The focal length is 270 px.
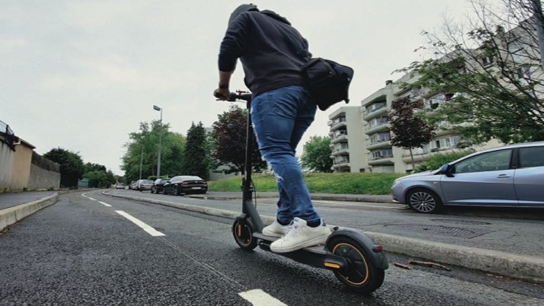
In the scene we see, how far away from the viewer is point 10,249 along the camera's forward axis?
2.45m

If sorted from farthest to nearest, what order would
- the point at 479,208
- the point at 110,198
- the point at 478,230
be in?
1. the point at 110,198
2. the point at 479,208
3. the point at 478,230

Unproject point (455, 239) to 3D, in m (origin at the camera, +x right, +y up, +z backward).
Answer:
(2.05, -0.96, -2.96)

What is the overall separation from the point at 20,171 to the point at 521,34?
1137 inches

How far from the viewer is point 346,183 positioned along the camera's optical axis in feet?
48.3

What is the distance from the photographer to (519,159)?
5.43 m

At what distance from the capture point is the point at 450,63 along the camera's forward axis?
949 cm

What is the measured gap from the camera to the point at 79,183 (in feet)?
186

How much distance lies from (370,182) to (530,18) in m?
8.41

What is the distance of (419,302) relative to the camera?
4.64ft

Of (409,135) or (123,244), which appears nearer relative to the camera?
(123,244)

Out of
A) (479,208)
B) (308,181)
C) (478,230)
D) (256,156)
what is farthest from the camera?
(256,156)

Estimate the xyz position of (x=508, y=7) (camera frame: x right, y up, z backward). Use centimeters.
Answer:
(731, 449, -819)

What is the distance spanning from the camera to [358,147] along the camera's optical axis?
58.7 meters

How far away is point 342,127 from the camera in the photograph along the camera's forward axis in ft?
210

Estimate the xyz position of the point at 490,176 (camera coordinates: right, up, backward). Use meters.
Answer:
(4.64, -0.49, -5.62)

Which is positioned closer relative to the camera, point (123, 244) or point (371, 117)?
point (123, 244)

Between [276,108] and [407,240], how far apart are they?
1.78 meters

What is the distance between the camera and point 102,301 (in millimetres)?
1358

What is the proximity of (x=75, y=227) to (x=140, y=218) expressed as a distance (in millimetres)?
1179

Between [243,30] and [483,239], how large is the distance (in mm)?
3324

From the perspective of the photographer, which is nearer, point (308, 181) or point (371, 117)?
point (308, 181)

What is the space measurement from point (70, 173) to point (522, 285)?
55.5 m
